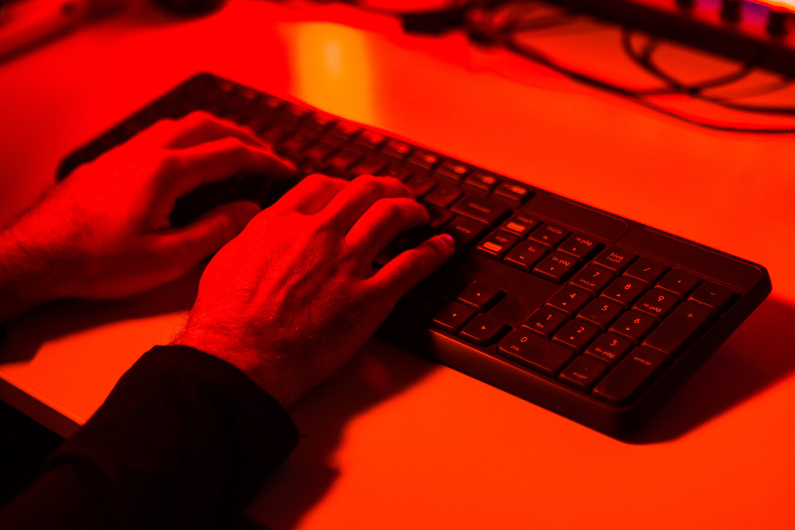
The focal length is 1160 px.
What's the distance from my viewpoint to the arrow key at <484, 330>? I'd estimate 56.4cm.
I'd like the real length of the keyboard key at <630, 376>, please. It measures roughly 3.4cm.
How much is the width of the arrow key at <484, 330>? I'd say 1.4cm.
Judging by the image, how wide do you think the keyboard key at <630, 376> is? Looks like 1.6cm.
